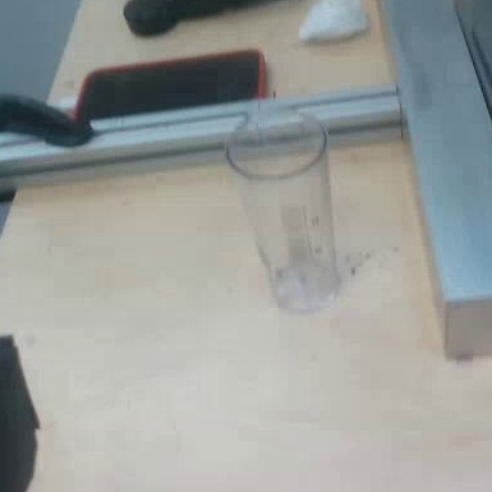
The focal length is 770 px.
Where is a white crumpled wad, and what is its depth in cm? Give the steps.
Location: (334, 13)
Edges: (307, 15), (366, 15)
Size in pixels = 366 - 307 = 59 px
True size ≈ 5.0 cm
Depth = focal length * true size / size in pixels = 770 * 5.0 / 59 = 65.3 cm
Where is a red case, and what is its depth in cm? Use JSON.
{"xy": [171, 83], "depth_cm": 61.1}
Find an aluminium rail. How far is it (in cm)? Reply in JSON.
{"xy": [146, 134], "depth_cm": 55.0}
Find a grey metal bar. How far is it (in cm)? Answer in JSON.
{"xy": [453, 147], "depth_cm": 46.2}
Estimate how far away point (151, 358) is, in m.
0.45
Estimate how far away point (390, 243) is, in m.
0.49
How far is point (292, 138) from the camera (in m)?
0.42
